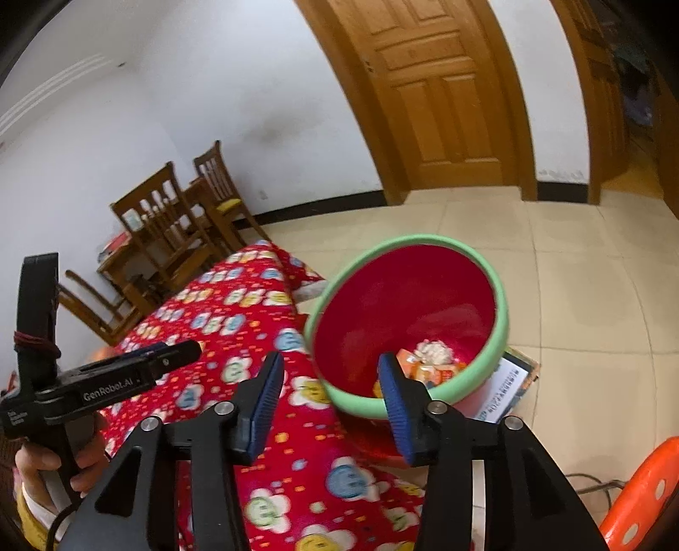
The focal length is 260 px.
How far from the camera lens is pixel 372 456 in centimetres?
22.4

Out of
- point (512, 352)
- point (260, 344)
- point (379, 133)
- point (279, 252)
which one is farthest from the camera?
point (379, 133)

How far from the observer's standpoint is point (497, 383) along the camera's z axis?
0.38m

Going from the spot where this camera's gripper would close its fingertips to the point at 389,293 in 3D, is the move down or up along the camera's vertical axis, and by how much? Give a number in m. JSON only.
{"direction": "up", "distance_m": 0.032}

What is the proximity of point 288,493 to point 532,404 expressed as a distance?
27.79 inches

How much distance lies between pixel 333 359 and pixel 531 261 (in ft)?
3.24

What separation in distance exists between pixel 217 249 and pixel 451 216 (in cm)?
135.7

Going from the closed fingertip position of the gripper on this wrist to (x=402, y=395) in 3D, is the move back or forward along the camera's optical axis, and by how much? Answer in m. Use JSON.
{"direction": "back", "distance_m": 0.046}

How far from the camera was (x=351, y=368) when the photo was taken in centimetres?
39.7

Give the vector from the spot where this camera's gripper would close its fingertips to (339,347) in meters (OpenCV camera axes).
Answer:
(0.007, 0.046, 0.247)

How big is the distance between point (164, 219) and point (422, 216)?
1431 millimetres

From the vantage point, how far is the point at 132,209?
94.0cm

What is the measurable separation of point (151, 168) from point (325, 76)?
205.4 centimetres

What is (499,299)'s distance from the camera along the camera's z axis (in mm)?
224

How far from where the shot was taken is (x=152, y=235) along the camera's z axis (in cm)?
107.5

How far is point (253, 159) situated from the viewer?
74.55 inches

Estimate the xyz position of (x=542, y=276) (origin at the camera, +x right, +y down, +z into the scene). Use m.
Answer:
(0.812, -0.052, 0.783)

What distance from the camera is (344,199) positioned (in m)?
1.82

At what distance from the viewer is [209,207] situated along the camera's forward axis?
1.43 meters

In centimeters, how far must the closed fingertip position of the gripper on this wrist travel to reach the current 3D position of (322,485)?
9.7

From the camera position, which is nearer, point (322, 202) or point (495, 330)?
point (495, 330)

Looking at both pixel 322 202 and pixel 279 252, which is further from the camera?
pixel 322 202

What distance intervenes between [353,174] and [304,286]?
1298 mm

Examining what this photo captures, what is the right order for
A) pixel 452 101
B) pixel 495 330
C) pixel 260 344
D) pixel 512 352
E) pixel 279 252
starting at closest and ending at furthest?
pixel 495 330
pixel 260 344
pixel 512 352
pixel 279 252
pixel 452 101

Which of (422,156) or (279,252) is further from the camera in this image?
(422,156)

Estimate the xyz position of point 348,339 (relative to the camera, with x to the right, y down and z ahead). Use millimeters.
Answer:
(22, 74, 393)

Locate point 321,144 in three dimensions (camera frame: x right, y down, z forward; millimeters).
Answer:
(-80, -972, 1560)
